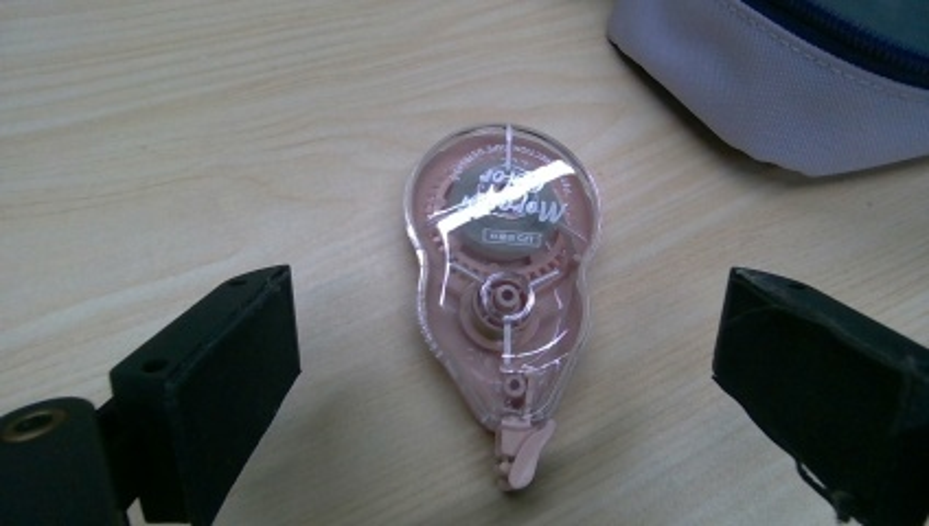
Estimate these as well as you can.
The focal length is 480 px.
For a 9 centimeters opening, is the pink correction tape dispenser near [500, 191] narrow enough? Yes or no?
yes
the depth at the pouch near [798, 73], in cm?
12.3
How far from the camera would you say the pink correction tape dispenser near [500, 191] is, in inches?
5.0
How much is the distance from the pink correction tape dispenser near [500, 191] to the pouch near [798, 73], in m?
0.084
